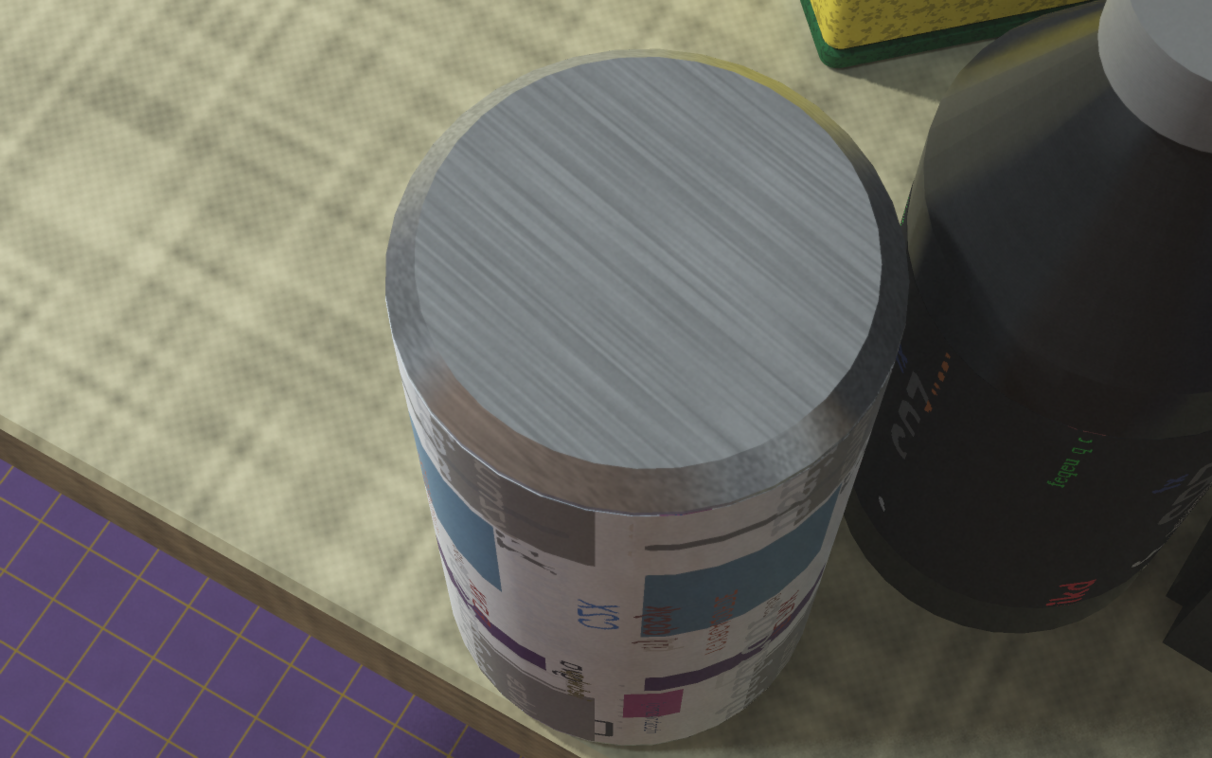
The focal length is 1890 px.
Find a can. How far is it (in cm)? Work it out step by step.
Location: (641, 378)
Edges: (387, 309), (858, 469)
Apparent size = sqrt((858 - 387)**2 + (469 - 309)**2) = 497 px
Physical size ~ 6.5 cm
Depth = focal length * physical size / apparent size = 1890 * 6.5 / 497 = 24.7 cm
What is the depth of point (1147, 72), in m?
0.22
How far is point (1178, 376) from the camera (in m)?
0.24
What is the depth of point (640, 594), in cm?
25.2
